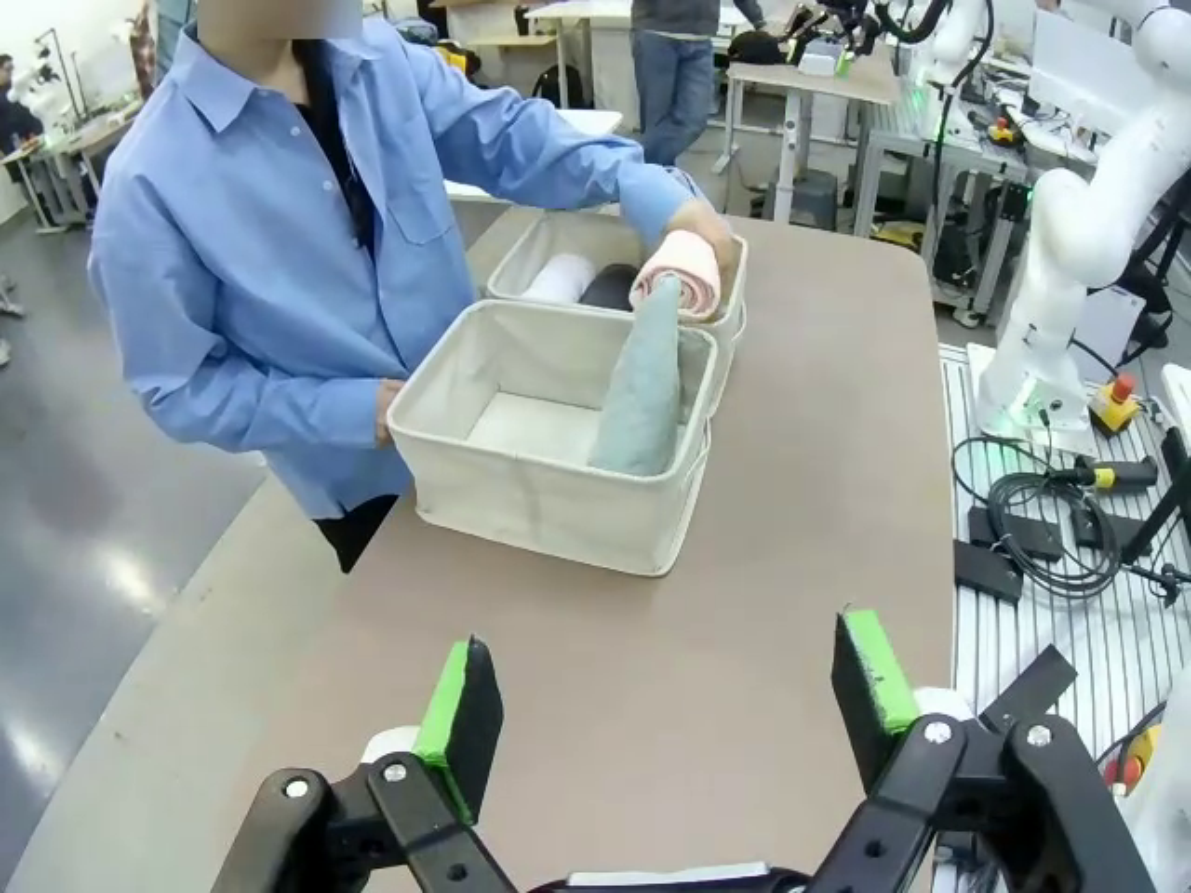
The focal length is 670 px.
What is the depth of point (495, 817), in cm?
48.6
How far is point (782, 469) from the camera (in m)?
0.732
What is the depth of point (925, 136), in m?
1.851
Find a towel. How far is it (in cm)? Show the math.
Position in the image: (642, 404)
Opposite edges: (616, 366), (680, 384)
Size in the image = √((680 − 616)² + (384 − 366)²) = 66 px
Physical size ≈ 6.6 cm
Depth = focal length × physical size ÷ size in the image = 670 × 6.6 ÷ 66 = 67.0 cm
